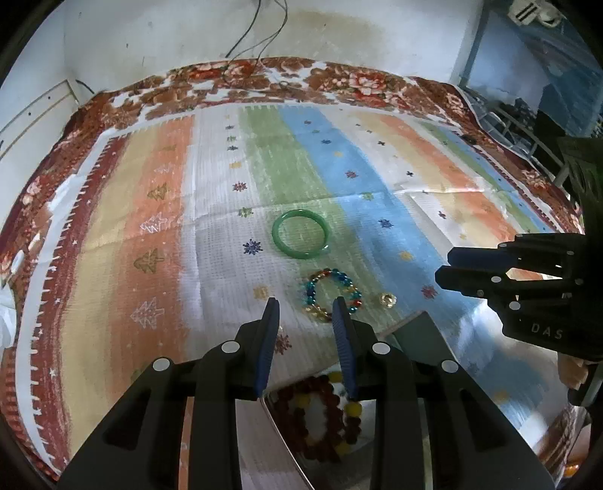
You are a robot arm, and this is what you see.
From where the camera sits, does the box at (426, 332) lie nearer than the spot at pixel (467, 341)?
yes

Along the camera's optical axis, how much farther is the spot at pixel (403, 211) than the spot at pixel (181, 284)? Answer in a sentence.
Along the optical axis, the spot at pixel (403, 211) is offset behind the spot at pixel (181, 284) by 0.123 m.

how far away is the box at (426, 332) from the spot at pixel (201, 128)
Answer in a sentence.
The real-world distance between the spot at pixel (201, 128) and the box at (426, 332) is approximately 0.566 m.

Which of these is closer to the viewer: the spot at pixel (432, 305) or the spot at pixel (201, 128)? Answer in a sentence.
Looking at the spot at pixel (432, 305) and the spot at pixel (201, 128), what sits nearer the lens is the spot at pixel (432, 305).

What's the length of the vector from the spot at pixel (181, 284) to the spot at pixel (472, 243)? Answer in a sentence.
As the crow flies, the spot at pixel (181, 284) to the spot at pixel (472, 243) is 0.441 m.

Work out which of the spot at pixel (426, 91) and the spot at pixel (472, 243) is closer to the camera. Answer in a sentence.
For the spot at pixel (426, 91) versus the spot at pixel (472, 243), closer to the camera is the spot at pixel (472, 243).

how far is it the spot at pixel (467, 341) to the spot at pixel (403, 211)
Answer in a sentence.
The segment joining the spot at pixel (467, 341) and the spot at pixel (403, 211) has a length of 0.224 m.

